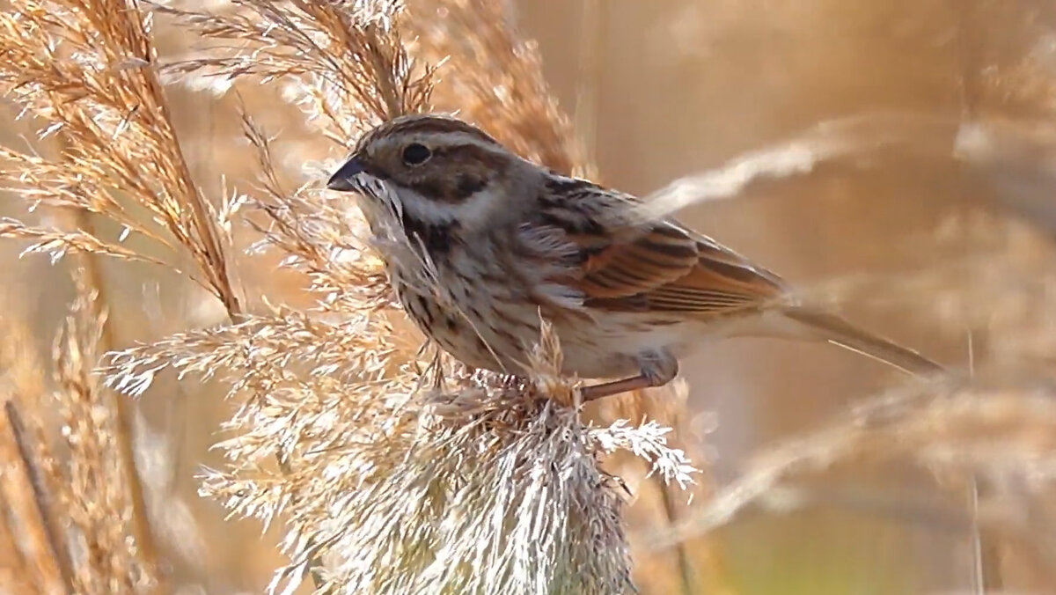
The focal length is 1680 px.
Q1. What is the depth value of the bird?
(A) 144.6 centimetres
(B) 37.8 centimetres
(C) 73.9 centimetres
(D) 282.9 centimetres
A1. (B)

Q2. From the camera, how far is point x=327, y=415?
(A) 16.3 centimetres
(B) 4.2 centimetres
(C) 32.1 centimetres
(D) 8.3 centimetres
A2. (C)

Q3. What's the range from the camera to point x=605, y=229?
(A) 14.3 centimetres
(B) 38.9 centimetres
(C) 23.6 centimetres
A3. (B)

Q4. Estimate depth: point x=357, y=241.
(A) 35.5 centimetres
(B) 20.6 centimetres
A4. (A)

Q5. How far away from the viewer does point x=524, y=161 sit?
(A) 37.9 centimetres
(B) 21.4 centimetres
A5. (A)

